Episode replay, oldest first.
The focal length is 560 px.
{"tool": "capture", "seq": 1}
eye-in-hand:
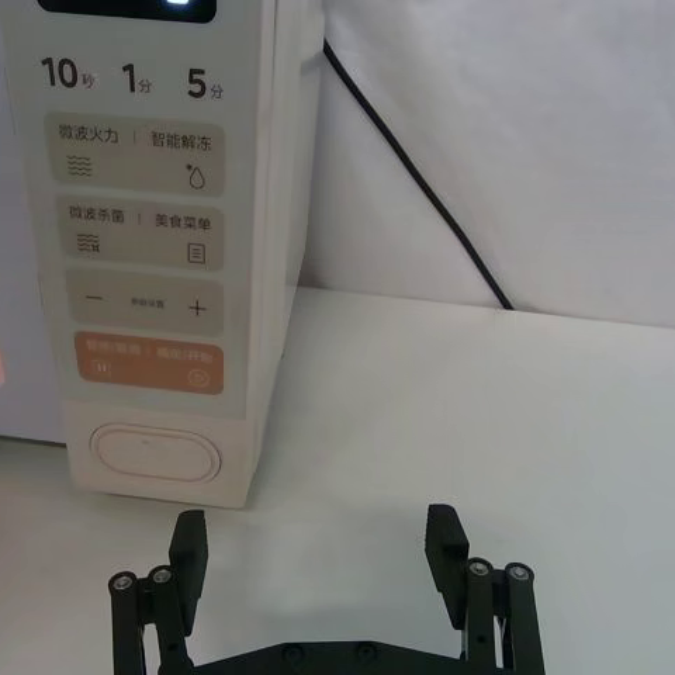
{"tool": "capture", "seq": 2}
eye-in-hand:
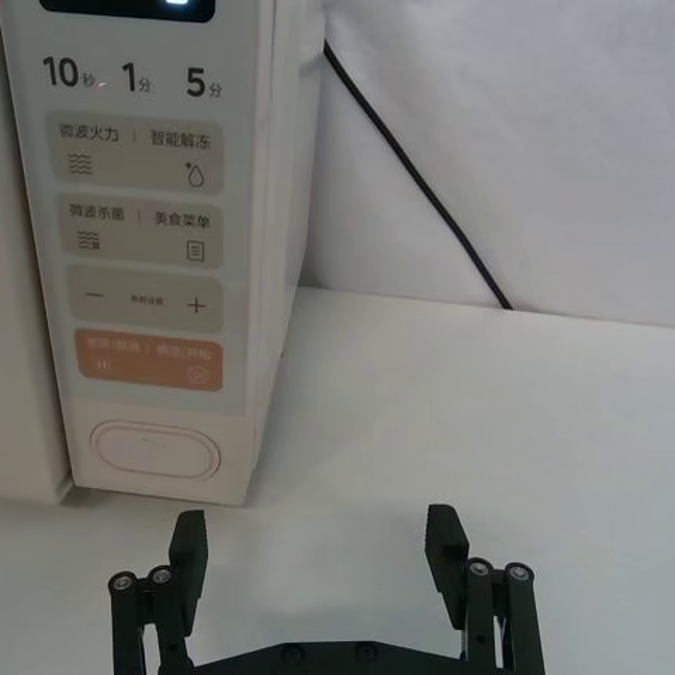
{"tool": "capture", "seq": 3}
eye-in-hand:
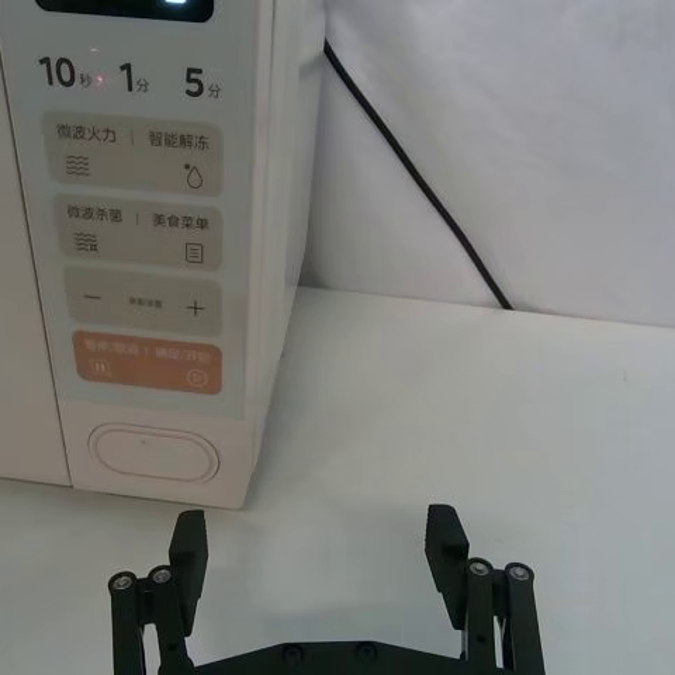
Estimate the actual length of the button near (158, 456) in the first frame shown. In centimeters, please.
About 5.6 centimetres.
